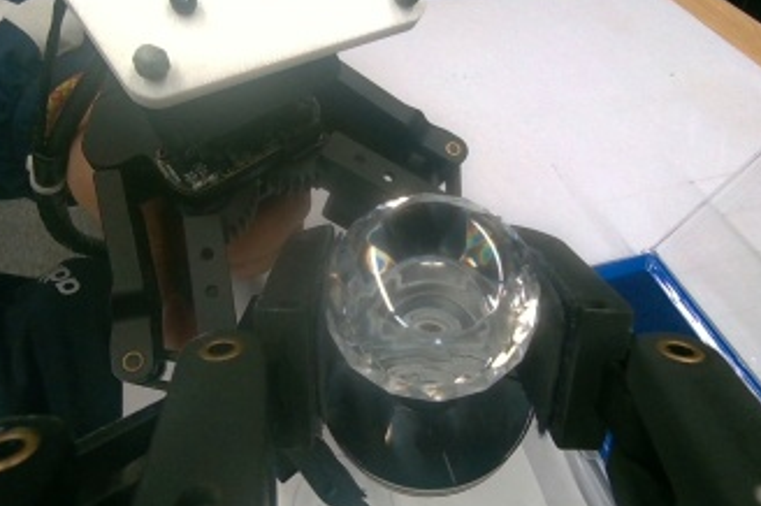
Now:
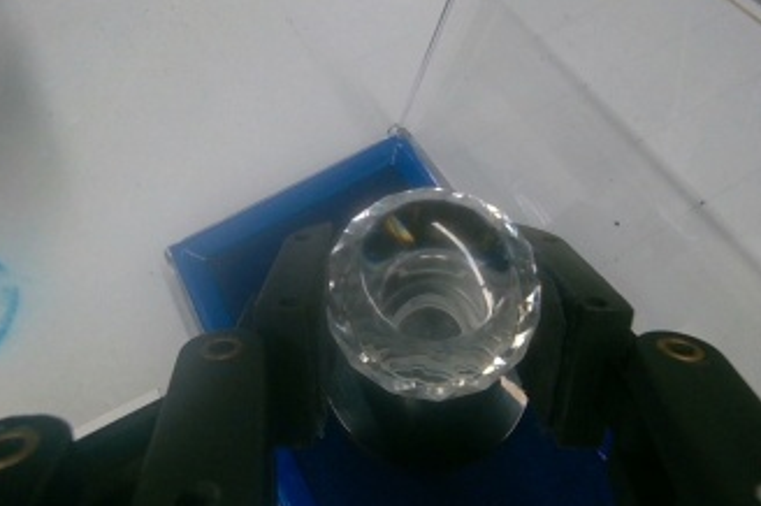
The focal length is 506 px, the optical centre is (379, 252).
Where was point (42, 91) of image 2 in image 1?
hidden
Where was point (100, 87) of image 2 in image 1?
hidden
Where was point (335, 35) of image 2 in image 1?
[586, 186]
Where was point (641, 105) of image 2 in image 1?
out of view
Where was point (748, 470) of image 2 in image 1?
on the gripper
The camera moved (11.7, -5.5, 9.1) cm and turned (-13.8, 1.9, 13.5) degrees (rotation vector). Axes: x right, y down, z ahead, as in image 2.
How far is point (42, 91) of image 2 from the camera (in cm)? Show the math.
Match in image 1: hidden, so can't triangulate
Estimated depth: about 20.6 cm
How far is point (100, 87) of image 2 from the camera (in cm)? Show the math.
Match in image 1: hidden, so can't triangulate
Estimated depth: about 20.5 cm
